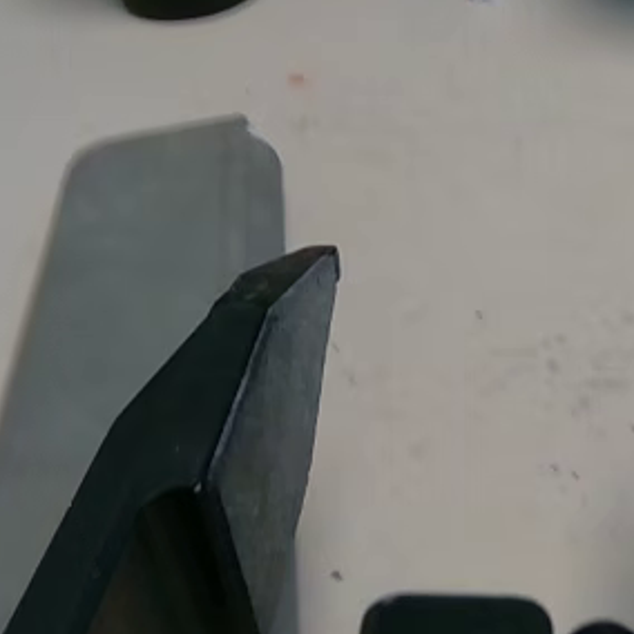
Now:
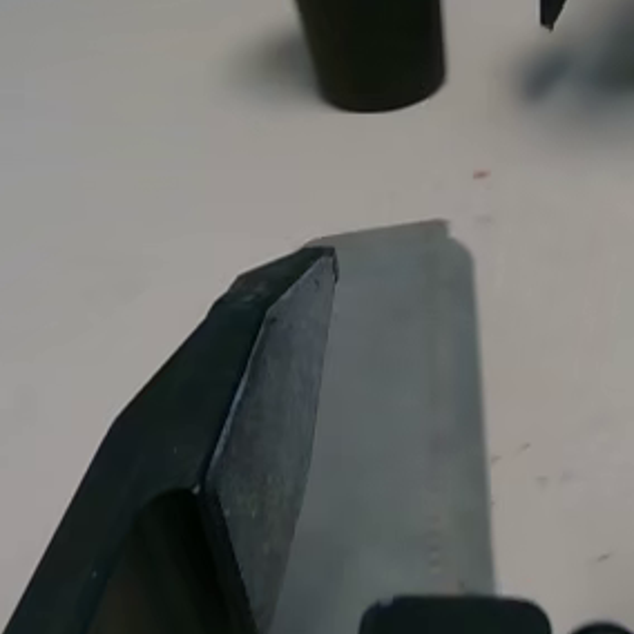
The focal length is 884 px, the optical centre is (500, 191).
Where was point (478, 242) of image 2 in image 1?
[288, 142]
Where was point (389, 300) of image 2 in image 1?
[181, 200]
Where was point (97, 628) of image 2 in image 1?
on the gripper
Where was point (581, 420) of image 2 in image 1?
[396, 317]
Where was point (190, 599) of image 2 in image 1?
on the gripper
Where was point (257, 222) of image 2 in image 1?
[46, 137]
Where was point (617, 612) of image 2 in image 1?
[429, 503]
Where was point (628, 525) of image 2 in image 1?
[442, 416]
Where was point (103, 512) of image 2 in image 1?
on the gripper
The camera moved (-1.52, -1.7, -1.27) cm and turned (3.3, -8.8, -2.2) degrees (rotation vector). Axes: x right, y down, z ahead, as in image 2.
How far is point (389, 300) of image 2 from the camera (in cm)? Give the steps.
Same point in image 1: (181, 200)
Lens distortion: small
Corrected for the turn = (181, 200) rotated by (-3.3, 8.8, 2.2) degrees = (326, 240)
Shift in x = 326 - 389 = -63 px
Pixels from centre = 326 - 500 = -174 px
Depth = (focal length * move right - pixels from centre * move ahead) / shift = (884 * (-1.52) - (-174) * (-1.27)) / (-63) = (-1343.68 - 220.98) / (-63) = -1564.66 / (-63) = 24.8 cm
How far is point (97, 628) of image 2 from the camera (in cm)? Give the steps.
Same point in image 1: it moves with the camera, so can't triangulate
Estimated depth ≈ 6.4 cm
